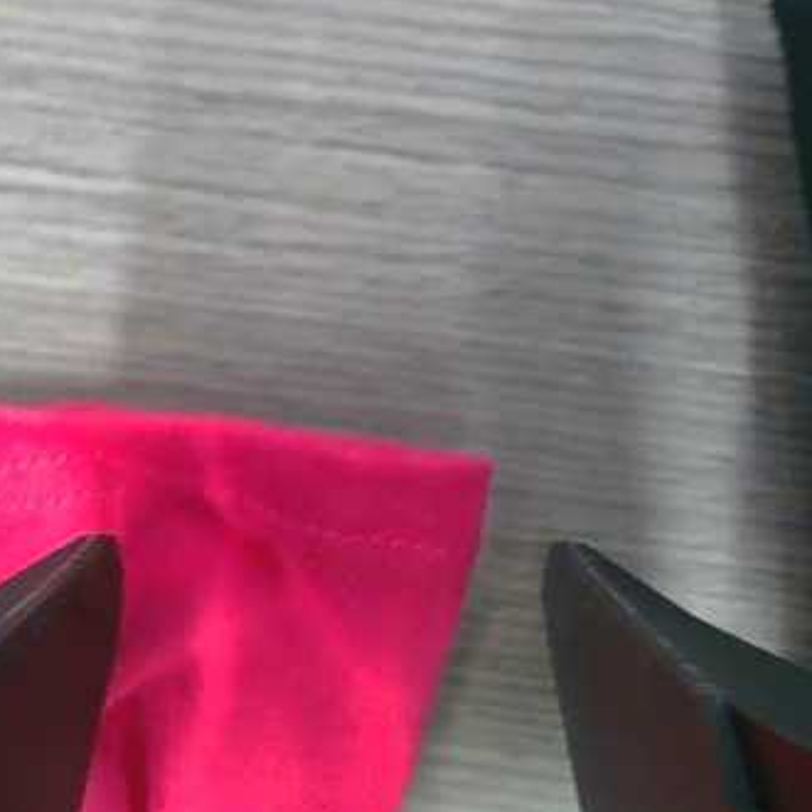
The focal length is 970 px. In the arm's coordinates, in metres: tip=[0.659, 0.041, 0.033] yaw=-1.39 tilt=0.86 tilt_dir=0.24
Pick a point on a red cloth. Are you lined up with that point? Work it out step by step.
Red cloth: at (296, 562)
Where the gripper would land if lowered straight down: (327, 565)
Gap right in the image ≈ -0.005 m
Gap up in the image ≈ 0.000 m
Image right, in the arm's axes = (cos(yaw), sin(yaw)) = (cos(-1.39), sin(-1.39)) = (0.180, -0.984)
Image up, in the arm's axes = (-sin(yaw), cos(yaw)) = (0.984, 0.180)
Move = gap right × image right + gap up × image up = -0.005 × (0.180, -0.984) + 0.000 × (0.984, 0.180) = (-0.001, 0.005) m
Goal = tip + move = (0.659, 0.041) + (-0.001, 0.005) = (0.658, 0.046) m
Distance to move = √((-0.001)² + 0.005²) = 0.005 m
Lined up (within 0.02 m)? 0.005 < 0.02, so yes
